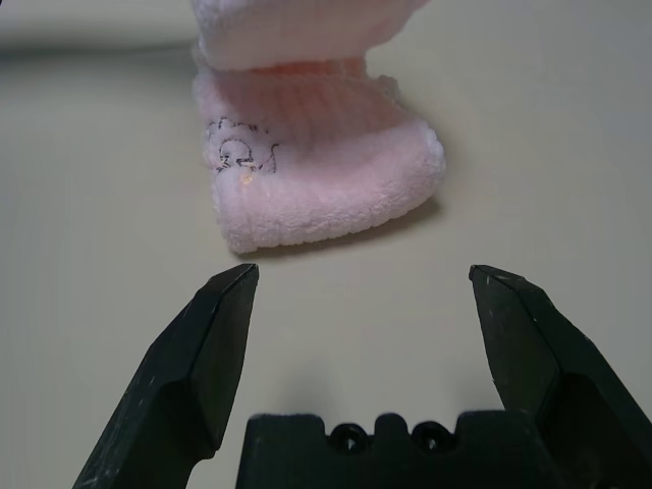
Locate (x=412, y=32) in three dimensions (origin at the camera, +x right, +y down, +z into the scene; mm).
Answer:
(92, -220, 410)

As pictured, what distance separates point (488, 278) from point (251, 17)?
168mm

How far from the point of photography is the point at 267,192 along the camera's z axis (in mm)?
216

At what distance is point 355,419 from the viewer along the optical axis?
0.171 m

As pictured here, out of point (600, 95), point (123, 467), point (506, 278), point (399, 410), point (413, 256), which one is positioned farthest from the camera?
point (600, 95)

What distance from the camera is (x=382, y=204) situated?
225mm

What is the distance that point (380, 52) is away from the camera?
14.72 inches

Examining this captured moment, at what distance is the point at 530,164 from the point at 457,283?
13.6 centimetres

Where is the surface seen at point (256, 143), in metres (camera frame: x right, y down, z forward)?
(-0.039, -0.061, 0.238)

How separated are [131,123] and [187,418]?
24.8cm

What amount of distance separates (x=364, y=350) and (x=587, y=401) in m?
0.121

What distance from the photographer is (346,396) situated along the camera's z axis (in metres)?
0.176

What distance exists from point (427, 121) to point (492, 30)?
21.3cm

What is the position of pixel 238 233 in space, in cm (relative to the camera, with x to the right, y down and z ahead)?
(-4.4, -0.7, 21.1)

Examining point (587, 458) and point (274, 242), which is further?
point (274, 242)

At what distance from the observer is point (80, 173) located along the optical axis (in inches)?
9.43

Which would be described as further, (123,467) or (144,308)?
(144,308)

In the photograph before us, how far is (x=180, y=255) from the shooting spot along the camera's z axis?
212 millimetres

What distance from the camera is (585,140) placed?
32.4 cm

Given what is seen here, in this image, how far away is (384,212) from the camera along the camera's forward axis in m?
0.227

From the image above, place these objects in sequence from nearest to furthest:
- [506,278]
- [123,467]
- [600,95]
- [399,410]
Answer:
[123,467] → [506,278] → [399,410] → [600,95]

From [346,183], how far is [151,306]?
11.9 centimetres

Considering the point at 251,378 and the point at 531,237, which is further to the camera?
the point at 531,237
